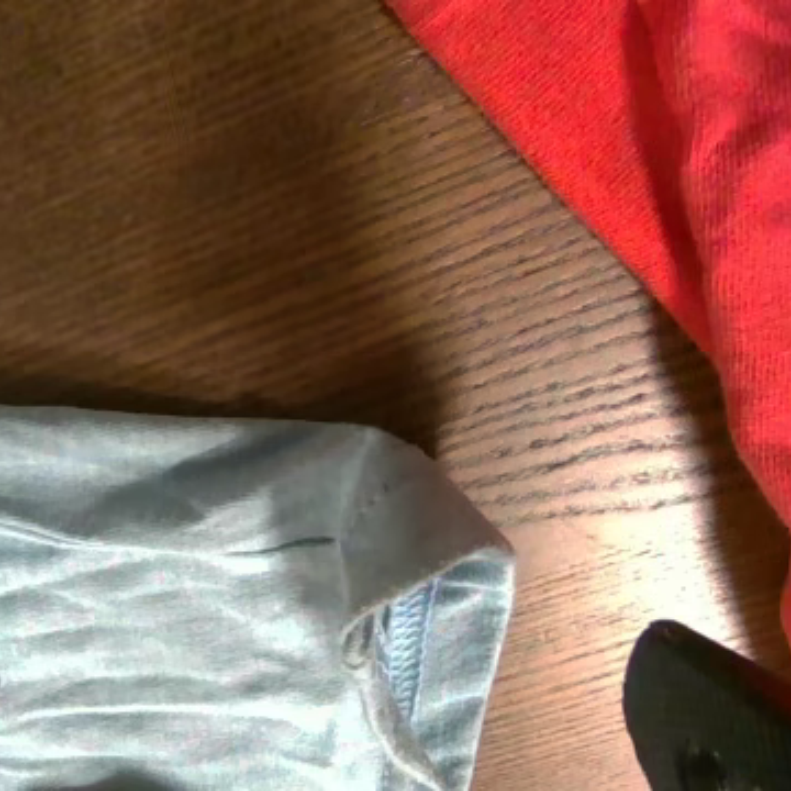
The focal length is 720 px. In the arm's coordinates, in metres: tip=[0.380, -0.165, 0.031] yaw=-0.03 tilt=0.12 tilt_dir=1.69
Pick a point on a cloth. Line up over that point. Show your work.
Cloth: at (225, 583)
Spot straight below the gripper: (303, 515)
Gap right in the picture ~ -0.015 m
Gap up in the picture ~ -0.014 m
Picture right, in the arm's axes = (cos(yaw), sin(yaw)) = (cos(-0.03), sin(-0.03)) = (1.000, -0.030)
Picture up, in the arm's axes = (-sin(yaw), cos(yaw)) = (0.030, 1.000)
Move = gap right * picture right + gap up * picture up = -0.015 * (1.000, -0.030) + (-0.014) * (0.030, 1.000) = (-0.015, -0.014) m
New position = tip + move = (0.380, -0.165) + (-0.015, -0.014) = (0.365, -0.179) m
Distance to move = sqrt((-0.015)**2 + (-0.014)**2) = 0.021 m
Lined up before the move (within 0.02 m)? 0.021 >= 0.02, so no
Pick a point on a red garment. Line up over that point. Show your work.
Red garment: at (767, 135)
Spot straight below the gripper: (303, 515)
Gap right in the picture ~ 0.062 m
Gap up in the picture ~ 0.067 m
Picture right, in the arm's axes = (cos(yaw), sin(yaw)) = (cos(-0.03), sin(-0.03)) = (1.000, -0.030)
Picture up, in the arm's axes = (-sin(yaw), cos(yaw)) = (0.030, 1.000)
Move = gap right * picture right + gap up * picture up = 0.062 * (1.000, -0.030) + 0.067 * (0.030, 1.000) = (0.064, 0.065) m
New position = tip + move = (0.380, -0.165) + (0.064, 0.065) = (0.444, -0.100) m
Distance to move = sqrt(0.064**2 + 0.065**2) = 0.091 m
Lined up before the move (within 0.02 m)? 0.091 >= 0.02, so no
